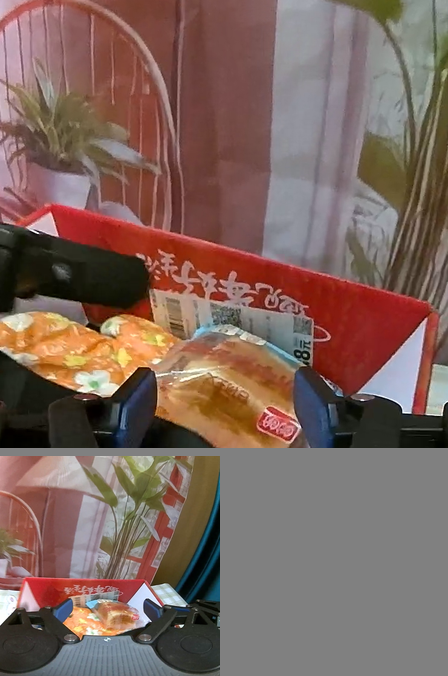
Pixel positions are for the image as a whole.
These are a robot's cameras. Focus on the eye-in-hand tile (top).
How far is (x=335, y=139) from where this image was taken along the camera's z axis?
1.408 feet

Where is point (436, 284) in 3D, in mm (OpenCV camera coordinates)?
(218, 58, 424)

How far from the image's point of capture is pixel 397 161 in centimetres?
40.4

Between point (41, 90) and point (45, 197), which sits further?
point (45, 197)

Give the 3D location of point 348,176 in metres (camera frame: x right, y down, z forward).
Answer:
(0.124, -0.049, 0.438)

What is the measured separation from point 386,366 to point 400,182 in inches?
8.11

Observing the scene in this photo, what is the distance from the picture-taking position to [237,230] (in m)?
0.534

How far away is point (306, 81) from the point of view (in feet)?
1.373

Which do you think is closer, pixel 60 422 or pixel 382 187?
pixel 60 422

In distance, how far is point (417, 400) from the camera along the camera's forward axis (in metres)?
0.189

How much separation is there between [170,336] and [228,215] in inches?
8.56

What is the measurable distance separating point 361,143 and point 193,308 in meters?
0.226

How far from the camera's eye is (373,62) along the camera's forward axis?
1.242ft

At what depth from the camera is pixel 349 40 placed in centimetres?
38.0

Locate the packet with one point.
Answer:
[228, 385]

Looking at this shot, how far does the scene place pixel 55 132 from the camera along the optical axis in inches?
24.49

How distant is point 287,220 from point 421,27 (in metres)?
0.250

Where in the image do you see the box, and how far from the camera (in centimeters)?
(373,324), 27.1 centimeters

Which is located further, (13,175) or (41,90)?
(13,175)
